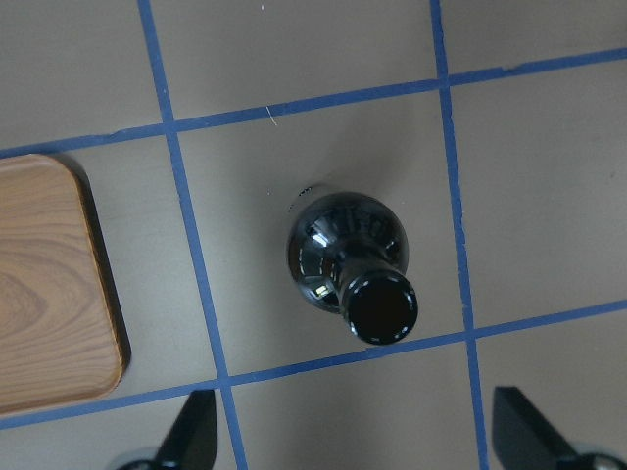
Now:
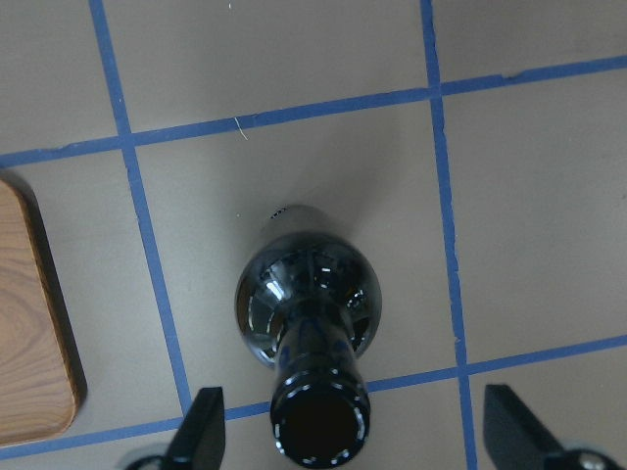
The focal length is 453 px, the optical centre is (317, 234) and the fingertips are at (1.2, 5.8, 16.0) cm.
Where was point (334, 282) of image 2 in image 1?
[371, 230]
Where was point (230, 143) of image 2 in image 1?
[262, 129]
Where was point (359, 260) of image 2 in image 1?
[389, 215]
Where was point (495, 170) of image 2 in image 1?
[497, 153]
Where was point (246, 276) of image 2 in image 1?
[294, 234]
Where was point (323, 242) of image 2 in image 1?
[358, 200]
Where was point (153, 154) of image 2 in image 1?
[193, 139]
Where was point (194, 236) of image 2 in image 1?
[229, 213]
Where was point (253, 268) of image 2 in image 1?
[299, 227]
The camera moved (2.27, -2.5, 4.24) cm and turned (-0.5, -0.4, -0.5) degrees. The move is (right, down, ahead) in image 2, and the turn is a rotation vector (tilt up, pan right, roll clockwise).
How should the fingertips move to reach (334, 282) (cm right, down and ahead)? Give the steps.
Same point in image 1: (371, 230)
Lens distortion: small
With the camera's turn undone = (371, 230) rotated by (0.5, 0.4, 0.5) degrees = (374, 227)
Shift in y = 227 − 282 = -55 px
Pixels from centre = 227 − 234 = -7 px
Depth = (focal length × move down − pixels from centre × move ahead) / shift = (453 × (-2.5) − (-7) × 4.24) / (-55) = (-1132.5 − (-29.68)) / (-55) = -1102.82 / (-55) = 20.1 cm
Right of the camera = (x − centre x) × depth / focal length = (334 − 317) × 20.1 / 453 = 0.8 cm
Down from the camera = (y − centre y) × depth / focal length = (282 − 234) × 20.1 / 453 = 2.1 cm
Offset = (right, down, depth) − fingertips = (0.8, 2.1, 20.1) − (1.2, 5.8, 16.0) = (-0.4, -3.7, 4.1) cm
If I closed now, would that point be between the fingertips? no
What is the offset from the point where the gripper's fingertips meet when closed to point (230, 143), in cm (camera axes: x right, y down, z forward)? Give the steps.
Same point in image 1: (262, 129)
Lens distortion: small
With the camera's turn undone = (262, 129) rotated by (0.5, 0.4, 0.5) degrees = (266, 124)
Shift in x = 266 − 230 = 36 px
Pixels from centre = 266 − 317 = -51 px
Depth = (focal length × move right − pixels from centre × move ahead) / shift = (453 × 2.27 − (-51) × 4.24) / 36 = (1028.31 − (-216.24)) / 36 = 1244.55 / 36 = 34.6 cm
Right of the camera = (x − centre x) × depth / focal length = (230 − 317) × 34.6 / 453 = -6.6 cm
Down from the camera = (y − centre y) × depth / focal length = (143 − 234) × 34.6 / 453 = -7.0 cm
Offset = (right, down, depth) − fingertips = (-6.6, -7.0, 34.6) − (1.2, 5.8, 16.0) = (-7.8, -12.8, 18.6) cm
If I closed now, would that point be between the fingertips? no
